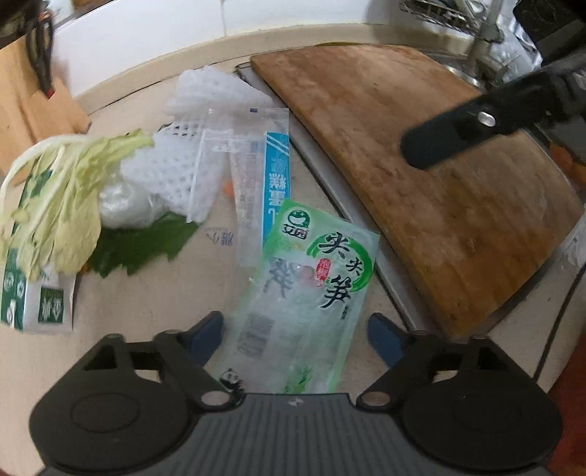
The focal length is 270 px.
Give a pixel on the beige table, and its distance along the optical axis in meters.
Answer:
[154,304], 0.165 meters

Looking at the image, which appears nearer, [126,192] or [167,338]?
[167,338]

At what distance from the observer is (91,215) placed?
14.0 cm

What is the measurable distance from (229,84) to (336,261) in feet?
0.570

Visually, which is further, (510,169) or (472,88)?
(472,88)

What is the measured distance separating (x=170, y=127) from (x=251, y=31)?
0.929ft

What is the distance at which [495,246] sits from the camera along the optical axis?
0.160 meters

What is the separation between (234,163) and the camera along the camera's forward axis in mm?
182

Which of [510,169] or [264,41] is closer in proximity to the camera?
[510,169]

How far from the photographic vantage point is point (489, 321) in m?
0.150

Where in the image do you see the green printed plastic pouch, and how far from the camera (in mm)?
(311, 293), 158 mm

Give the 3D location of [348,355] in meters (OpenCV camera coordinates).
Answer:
(0.032, 0.061, 0.151)

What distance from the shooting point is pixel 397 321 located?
6.24 inches

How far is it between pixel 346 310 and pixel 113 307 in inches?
6.31

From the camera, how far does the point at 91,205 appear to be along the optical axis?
0.454 feet

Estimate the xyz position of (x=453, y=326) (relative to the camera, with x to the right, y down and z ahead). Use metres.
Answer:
(0.093, 0.043, 0.137)

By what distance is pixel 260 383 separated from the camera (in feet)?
0.446

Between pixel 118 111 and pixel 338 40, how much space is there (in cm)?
38.1

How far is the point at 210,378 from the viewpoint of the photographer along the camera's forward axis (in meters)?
0.068
